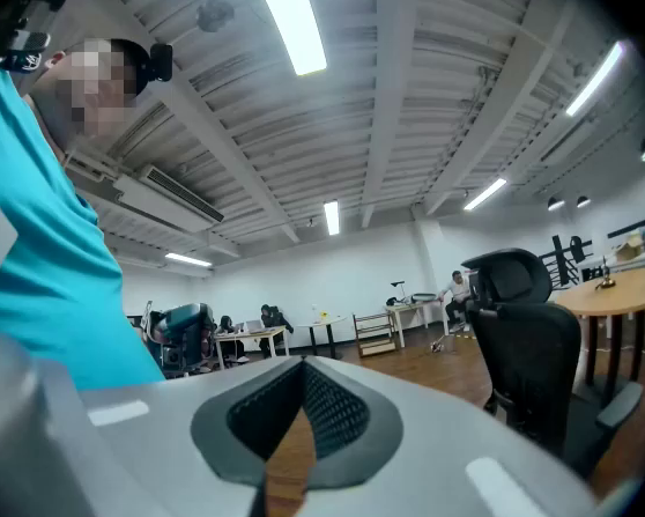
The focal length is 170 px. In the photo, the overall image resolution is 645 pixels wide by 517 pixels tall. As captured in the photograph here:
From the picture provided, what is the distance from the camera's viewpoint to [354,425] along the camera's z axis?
0.185 feet

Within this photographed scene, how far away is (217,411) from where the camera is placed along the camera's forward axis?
0.145 feet

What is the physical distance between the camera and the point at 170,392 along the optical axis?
0.148 ft

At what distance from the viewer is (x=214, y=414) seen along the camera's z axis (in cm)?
4.2
